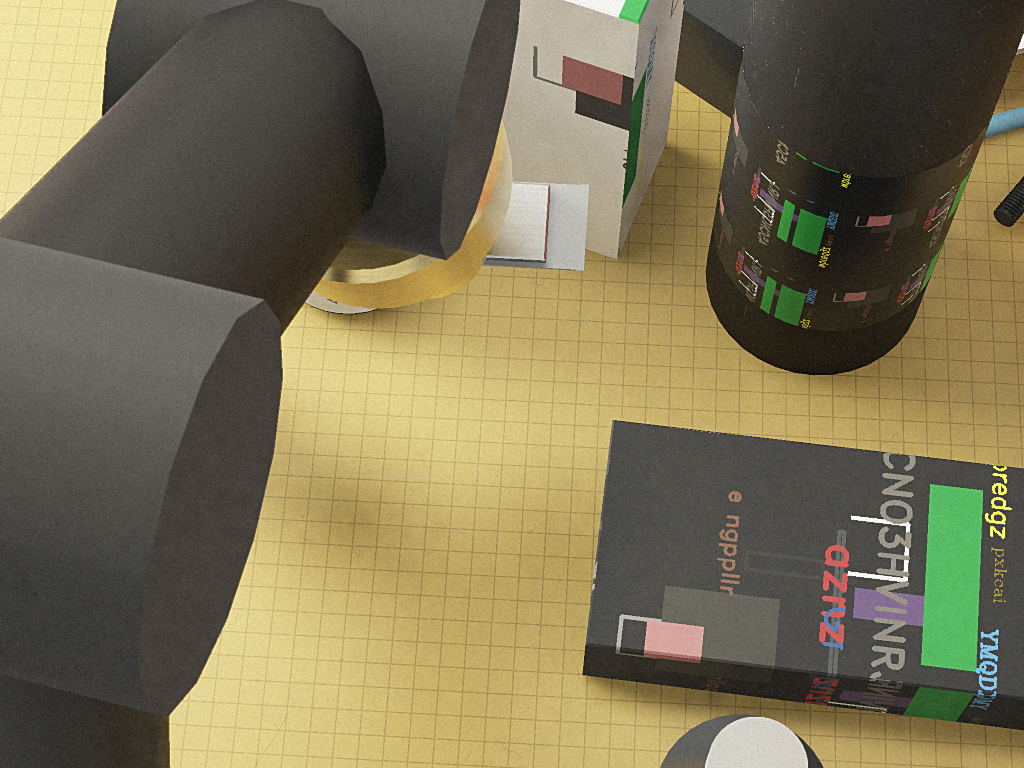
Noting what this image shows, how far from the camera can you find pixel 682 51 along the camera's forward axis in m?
0.881

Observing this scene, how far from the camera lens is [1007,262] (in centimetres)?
86.7

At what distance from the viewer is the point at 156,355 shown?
0.320 meters

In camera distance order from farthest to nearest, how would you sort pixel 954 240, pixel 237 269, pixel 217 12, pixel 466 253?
pixel 954 240 → pixel 466 253 → pixel 217 12 → pixel 237 269

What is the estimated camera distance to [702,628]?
762 millimetres

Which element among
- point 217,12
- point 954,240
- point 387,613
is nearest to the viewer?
point 217,12

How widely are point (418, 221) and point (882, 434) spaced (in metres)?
0.420

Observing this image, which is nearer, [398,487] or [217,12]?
[217,12]

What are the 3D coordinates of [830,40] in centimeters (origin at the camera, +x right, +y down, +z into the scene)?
(9.7, -10.5, 64.7)

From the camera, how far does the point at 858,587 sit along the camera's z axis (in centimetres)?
76.8

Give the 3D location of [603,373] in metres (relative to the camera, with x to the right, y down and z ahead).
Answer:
(0.037, -0.004, 0.846)

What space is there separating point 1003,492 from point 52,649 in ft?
1.725

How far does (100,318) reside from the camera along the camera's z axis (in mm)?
325

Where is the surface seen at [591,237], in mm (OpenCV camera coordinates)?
(32, -59, 858)

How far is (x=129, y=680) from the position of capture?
0.324 m

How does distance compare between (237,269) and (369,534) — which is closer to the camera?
(237,269)

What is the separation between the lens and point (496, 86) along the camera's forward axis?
19.03 inches

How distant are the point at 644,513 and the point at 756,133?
14.9 cm

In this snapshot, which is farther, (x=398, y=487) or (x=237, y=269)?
(x=398, y=487)

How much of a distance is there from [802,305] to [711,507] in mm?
84

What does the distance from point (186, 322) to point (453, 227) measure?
0.493 feet

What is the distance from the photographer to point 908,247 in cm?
75.8

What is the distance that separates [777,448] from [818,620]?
0.224 ft
